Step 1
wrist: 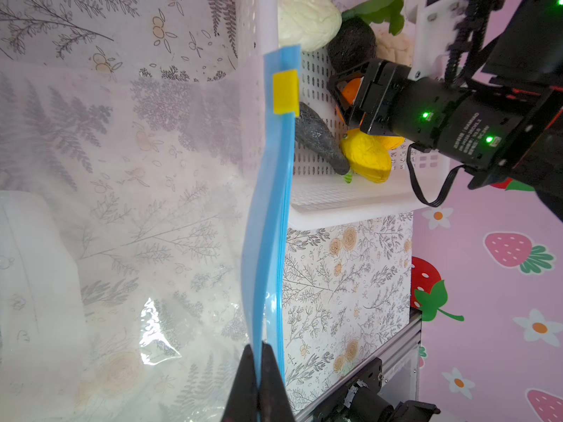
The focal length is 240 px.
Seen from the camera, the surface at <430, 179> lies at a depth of 15 in.
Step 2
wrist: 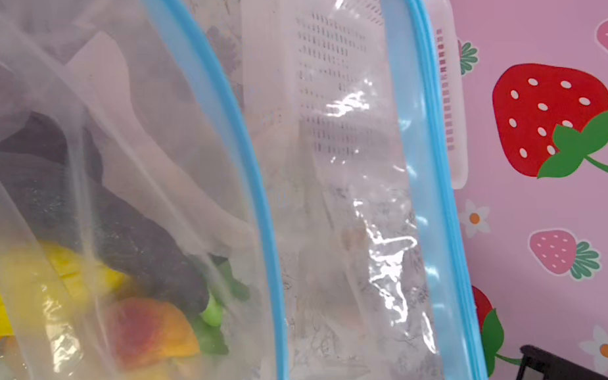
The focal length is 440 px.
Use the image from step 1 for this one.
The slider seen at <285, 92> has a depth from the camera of 3 in.
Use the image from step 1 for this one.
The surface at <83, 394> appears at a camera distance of 7 in.
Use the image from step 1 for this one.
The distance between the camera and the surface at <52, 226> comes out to 7 in.
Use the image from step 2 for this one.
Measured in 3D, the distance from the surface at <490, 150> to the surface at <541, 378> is 24 in.
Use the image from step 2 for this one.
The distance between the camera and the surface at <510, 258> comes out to 30 in.
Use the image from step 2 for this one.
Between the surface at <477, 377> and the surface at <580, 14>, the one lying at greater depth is the surface at <580, 14>.
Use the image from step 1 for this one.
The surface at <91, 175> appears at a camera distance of 7 in.
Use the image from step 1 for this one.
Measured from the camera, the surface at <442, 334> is 24 in away.
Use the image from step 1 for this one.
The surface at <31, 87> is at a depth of 6 in.
